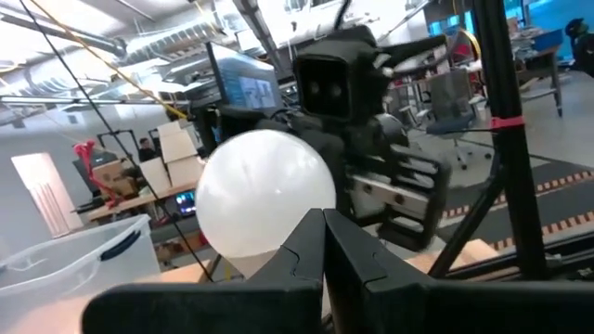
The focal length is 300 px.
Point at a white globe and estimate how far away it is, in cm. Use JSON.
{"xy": [264, 182], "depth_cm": 13.6}
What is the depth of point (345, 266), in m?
0.071
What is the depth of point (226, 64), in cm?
86.2
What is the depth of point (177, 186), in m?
2.117
